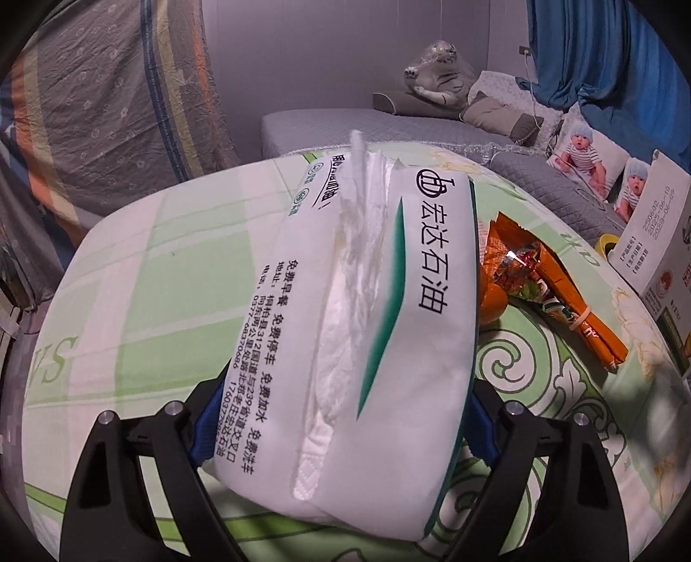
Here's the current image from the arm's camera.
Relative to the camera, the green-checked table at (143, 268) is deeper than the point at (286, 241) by 4in.
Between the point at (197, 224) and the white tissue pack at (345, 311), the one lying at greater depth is the point at (197, 224).
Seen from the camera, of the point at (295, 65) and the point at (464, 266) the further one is the point at (295, 65).
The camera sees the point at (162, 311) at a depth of 7in.
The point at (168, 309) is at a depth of 7in.
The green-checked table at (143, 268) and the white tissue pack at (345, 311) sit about 9in from each other.
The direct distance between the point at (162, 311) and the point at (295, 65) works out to 69in.
